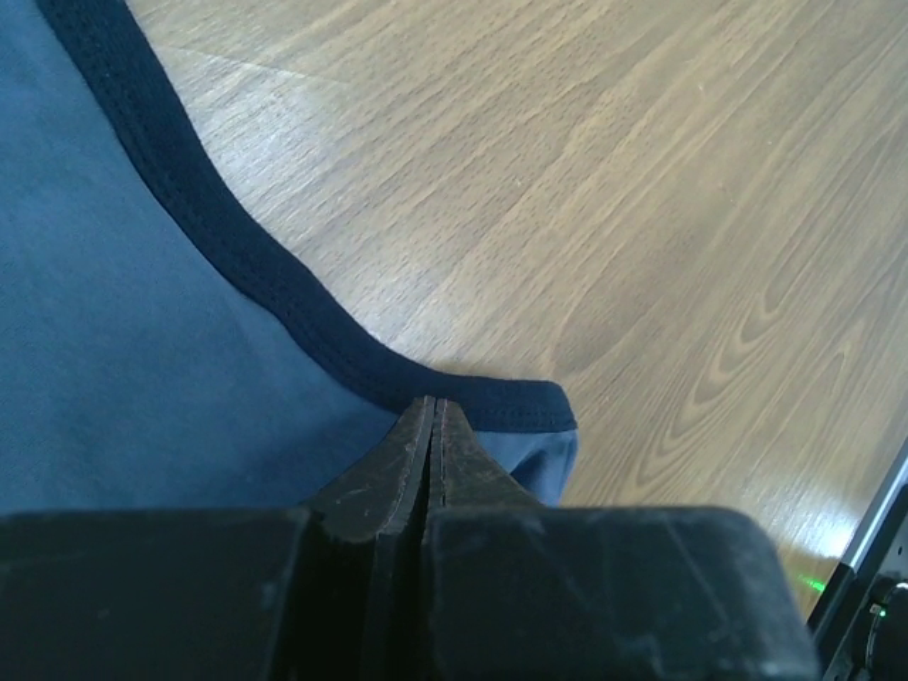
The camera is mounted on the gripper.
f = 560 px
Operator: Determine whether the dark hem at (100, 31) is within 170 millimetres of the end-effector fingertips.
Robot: Yes.
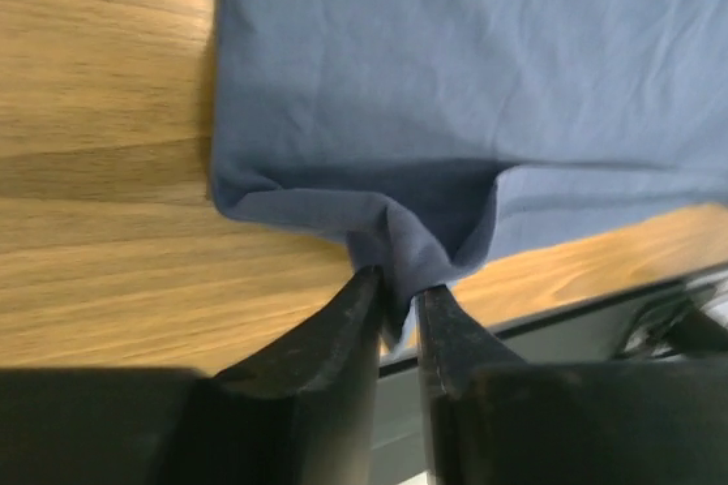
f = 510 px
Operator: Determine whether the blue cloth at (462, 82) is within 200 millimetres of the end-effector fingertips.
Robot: Yes.
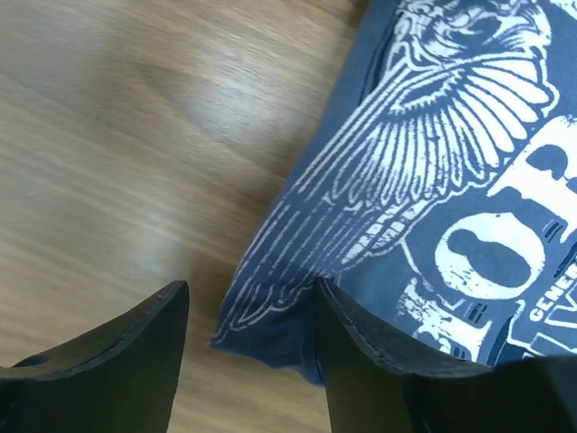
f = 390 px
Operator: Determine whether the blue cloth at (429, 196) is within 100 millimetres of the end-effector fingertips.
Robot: Yes.
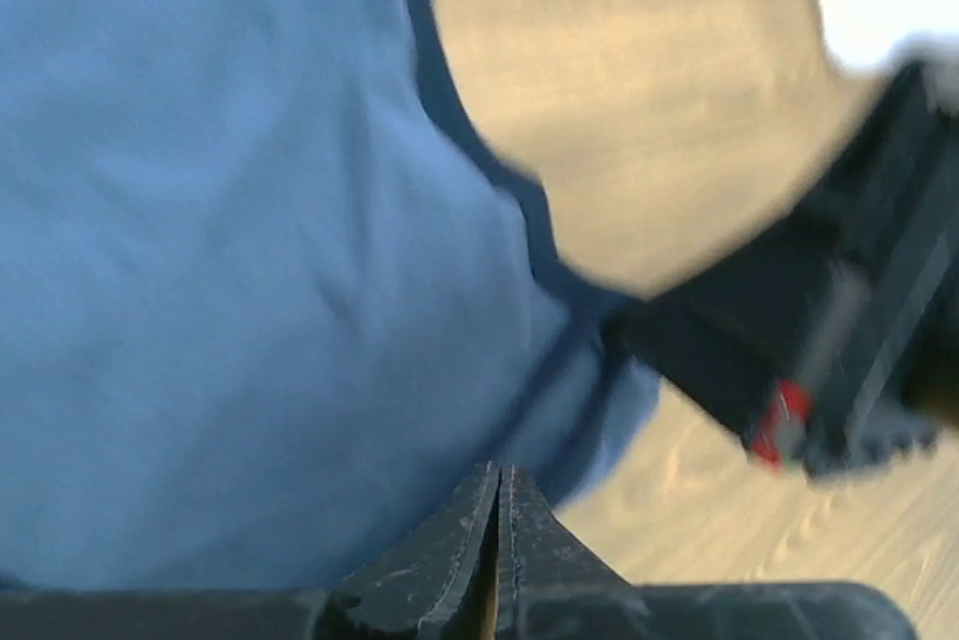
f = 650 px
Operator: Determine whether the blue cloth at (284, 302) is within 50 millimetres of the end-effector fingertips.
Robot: No.
